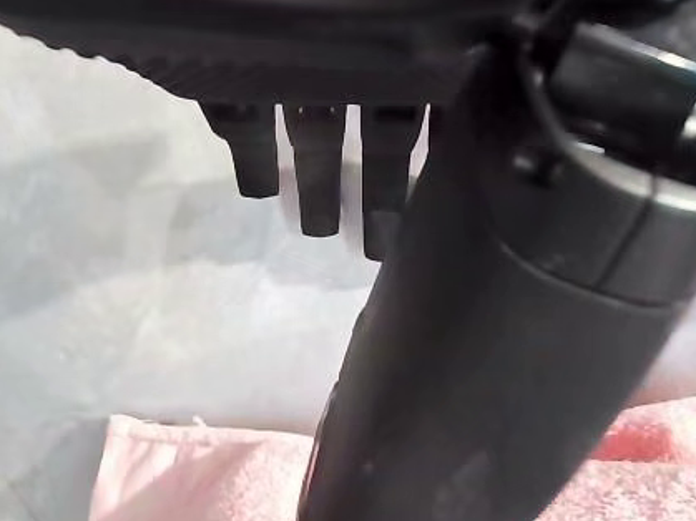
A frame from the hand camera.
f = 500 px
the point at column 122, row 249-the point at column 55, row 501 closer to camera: point at column 122, row 249
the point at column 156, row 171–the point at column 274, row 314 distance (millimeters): 75
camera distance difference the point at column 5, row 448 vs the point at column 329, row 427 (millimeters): 222
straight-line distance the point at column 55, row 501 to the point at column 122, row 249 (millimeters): 195
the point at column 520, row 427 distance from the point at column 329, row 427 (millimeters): 37
